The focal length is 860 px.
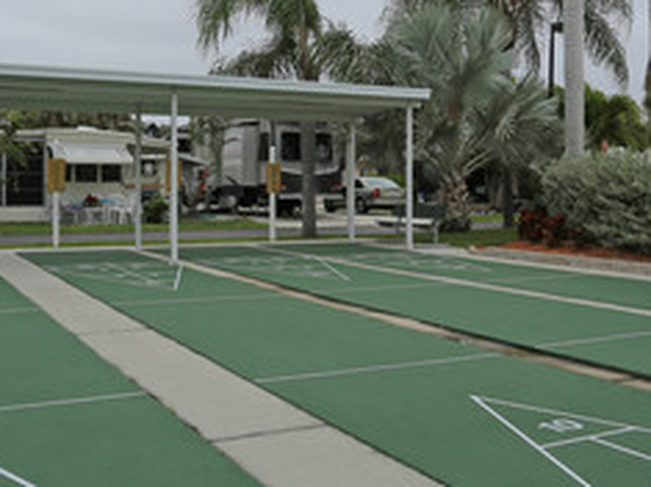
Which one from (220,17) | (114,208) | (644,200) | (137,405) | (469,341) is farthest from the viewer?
(114,208)

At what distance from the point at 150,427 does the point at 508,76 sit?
55.6 feet

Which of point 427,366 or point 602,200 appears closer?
point 427,366

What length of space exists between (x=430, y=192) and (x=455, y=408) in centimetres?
3180

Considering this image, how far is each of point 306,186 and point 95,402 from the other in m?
15.7

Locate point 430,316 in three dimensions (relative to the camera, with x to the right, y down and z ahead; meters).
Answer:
(1.17, 0.78, 9.41)

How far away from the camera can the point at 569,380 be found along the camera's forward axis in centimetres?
635

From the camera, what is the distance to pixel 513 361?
7.06 m

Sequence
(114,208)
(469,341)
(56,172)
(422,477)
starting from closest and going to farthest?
(422,477) < (469,341) < (56,172) < (114,208)

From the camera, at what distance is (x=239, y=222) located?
29.4m

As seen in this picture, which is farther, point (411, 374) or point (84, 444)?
point (411, 374)

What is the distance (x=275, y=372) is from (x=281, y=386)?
17.8 inches

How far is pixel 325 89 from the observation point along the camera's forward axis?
16.1m

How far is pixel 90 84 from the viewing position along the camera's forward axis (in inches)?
610

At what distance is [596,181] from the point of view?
15096 mm

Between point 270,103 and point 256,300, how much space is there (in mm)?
8127

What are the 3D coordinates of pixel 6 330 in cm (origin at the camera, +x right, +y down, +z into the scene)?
(-309, 83, 886)

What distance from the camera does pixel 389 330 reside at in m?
8.62

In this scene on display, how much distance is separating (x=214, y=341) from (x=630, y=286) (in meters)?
6.41

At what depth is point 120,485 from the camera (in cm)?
436

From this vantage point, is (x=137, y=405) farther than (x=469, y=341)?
No

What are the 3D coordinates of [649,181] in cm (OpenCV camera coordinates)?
(545, -105, 1406)

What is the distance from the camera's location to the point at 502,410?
219 inches
